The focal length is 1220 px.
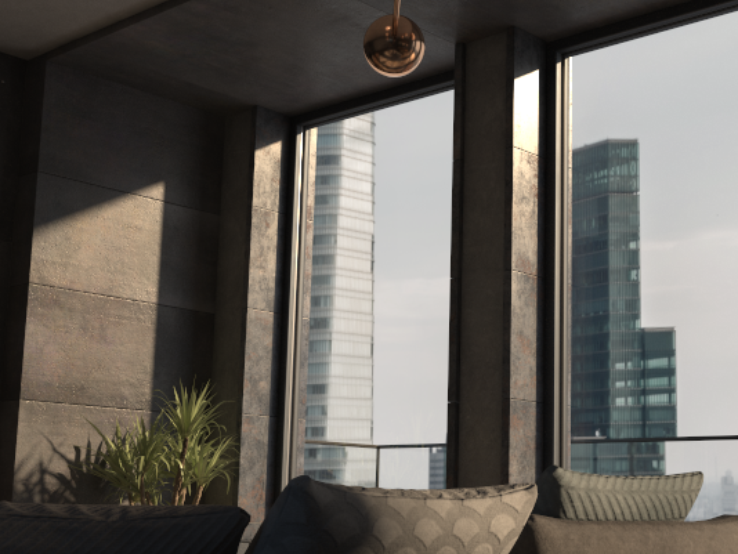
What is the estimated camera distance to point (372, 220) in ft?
22.4

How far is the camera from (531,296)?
5749mm

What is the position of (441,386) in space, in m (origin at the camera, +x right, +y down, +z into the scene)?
(0.37, 0.56, 6.26)

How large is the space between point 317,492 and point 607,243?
4.27 meters

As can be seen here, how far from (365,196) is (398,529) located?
17.3 feet

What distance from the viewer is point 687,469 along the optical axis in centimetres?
517

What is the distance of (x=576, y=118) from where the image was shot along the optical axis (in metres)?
5.90

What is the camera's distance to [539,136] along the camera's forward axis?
593cm

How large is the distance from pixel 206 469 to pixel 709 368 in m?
2.76

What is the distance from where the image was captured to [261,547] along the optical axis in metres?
1.62

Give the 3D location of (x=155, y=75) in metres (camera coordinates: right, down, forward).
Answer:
(-1.16, -1.10, 6.80)

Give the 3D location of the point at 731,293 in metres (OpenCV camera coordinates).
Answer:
(1.56, 0.07, 5.16)

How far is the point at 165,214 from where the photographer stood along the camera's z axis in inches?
279

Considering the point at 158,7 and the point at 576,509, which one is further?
the point at 158,7

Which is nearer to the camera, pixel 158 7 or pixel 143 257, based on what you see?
pixel 158 7

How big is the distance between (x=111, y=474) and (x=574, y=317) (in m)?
2.64

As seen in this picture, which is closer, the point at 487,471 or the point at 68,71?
the point at 487,471

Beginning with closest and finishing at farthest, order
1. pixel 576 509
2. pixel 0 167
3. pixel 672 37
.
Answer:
pixel 576 509
pixel 672 37
pixel 0 167

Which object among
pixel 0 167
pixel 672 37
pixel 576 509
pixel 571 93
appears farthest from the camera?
pixel 0 167

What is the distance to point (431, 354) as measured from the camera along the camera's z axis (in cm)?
634

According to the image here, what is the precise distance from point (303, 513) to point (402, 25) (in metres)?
2.42

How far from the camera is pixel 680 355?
5.29 m

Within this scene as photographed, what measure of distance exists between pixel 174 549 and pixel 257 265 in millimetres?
5520
